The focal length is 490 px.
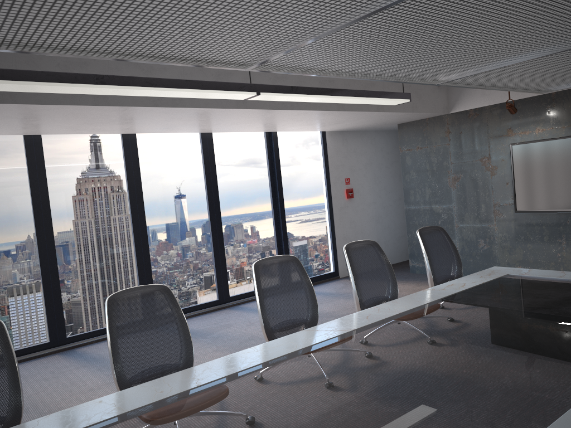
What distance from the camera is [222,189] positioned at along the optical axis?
733cm

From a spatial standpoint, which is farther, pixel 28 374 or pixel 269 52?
pixel 28 374

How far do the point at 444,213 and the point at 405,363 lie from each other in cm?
573

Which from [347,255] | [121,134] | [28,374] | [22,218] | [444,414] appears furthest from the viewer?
[121,134]

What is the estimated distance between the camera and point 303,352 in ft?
9.02

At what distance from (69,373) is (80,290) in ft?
4.17

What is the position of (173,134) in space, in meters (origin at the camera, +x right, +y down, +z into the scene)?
(-1.55, -1.10, 6.87)

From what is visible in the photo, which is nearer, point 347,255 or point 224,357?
point 224,357

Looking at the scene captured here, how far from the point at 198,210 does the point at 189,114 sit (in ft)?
6.90

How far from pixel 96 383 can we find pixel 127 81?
2911mm

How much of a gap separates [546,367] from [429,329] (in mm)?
775

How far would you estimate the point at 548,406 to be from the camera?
187 centimetres

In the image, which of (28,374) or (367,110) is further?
(367,110)

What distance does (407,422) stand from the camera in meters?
1.86

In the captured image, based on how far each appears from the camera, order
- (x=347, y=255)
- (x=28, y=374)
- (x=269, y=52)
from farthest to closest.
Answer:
(x=28, y=374) → (x=347, y=255) → (x=269, y=52)

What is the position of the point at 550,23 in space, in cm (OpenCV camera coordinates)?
(125, -90, 232)

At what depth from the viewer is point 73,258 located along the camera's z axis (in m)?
6.03

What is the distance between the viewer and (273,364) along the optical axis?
2613 millimetres

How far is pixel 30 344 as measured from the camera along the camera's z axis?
18.8 ft

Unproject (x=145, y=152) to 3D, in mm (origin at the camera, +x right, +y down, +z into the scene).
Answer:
(-1869, -825, 6618)

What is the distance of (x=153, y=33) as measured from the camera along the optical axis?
1.92 metres

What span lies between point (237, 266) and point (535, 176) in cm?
432

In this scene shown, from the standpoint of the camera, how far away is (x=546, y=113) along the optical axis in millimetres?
6425
